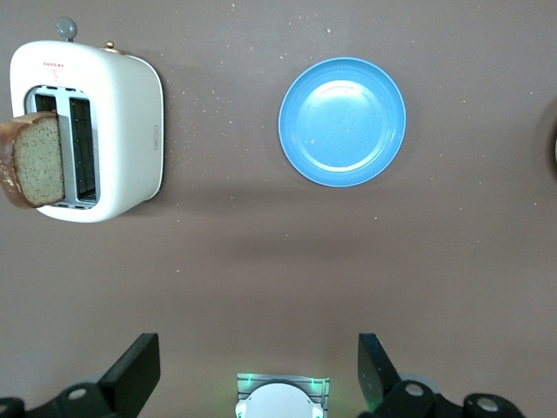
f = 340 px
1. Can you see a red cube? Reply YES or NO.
NO
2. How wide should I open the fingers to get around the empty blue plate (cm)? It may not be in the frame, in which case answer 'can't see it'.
19.9
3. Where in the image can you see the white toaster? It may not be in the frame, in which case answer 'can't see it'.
column 117, row 131
